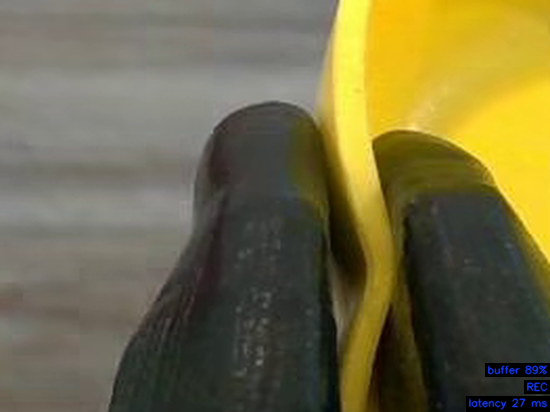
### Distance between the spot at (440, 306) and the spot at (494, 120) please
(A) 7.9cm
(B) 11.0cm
(A) 7.9cm

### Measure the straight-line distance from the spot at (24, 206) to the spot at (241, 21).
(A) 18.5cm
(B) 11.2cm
(A) 18.5cm

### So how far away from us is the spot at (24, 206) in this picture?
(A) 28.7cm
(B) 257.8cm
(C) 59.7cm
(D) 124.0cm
(A) 28.7cm

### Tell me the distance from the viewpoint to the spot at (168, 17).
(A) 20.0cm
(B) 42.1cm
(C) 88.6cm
(B) 42.1cm

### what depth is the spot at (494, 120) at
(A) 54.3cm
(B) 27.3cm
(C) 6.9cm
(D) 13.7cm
(D) 13.7cm

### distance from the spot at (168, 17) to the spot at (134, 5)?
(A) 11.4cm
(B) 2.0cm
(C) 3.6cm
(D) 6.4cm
(B) 2.0cm

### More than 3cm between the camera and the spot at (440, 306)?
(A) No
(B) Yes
(B) Yes

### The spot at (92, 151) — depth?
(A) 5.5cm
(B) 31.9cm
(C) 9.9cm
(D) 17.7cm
(B) 31.9cm

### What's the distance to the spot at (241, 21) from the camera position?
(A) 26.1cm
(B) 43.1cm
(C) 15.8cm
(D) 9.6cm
(B) 43.1cm

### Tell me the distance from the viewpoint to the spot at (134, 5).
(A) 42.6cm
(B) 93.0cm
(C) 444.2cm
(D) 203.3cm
(A) 42.6cm

